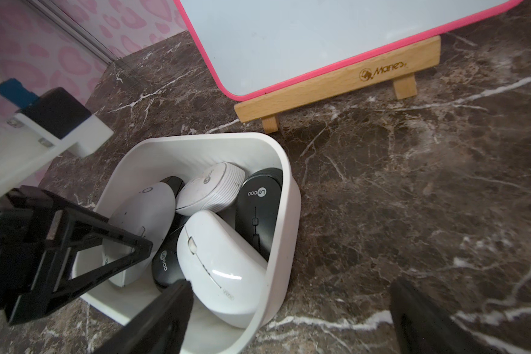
gripper lateral delta to the black mouse at (260, 193): left 0.028 m
the white mouse at (223, 267) left-right relation to gripper: left
pre-approach fingertip alignment for the wooden stand at (396, 65): right 0.090 m and up 0.088 m
the wooden stand at (396, 65) camera depth: 0.172 m
